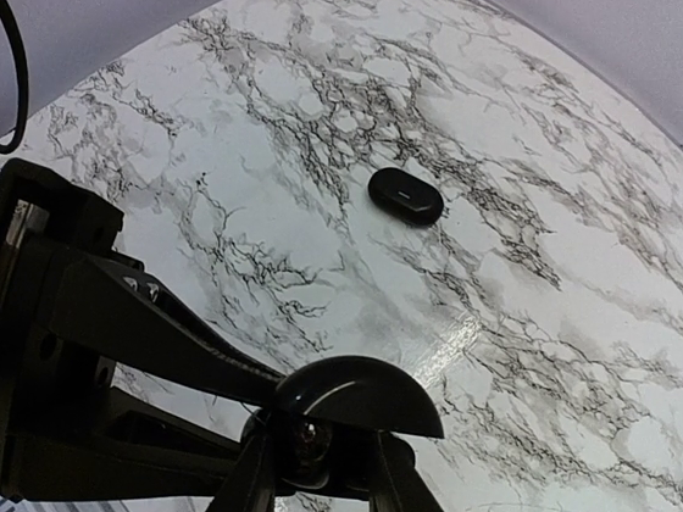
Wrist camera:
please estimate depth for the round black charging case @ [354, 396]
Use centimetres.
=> 9.3
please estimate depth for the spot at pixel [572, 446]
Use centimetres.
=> 28.2
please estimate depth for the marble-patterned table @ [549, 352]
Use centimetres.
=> 31.4
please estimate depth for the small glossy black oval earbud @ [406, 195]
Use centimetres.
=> 34.3
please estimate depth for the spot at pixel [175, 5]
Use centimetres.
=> 50.6
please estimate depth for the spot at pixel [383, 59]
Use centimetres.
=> 44.4
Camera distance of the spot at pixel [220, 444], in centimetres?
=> 11.6
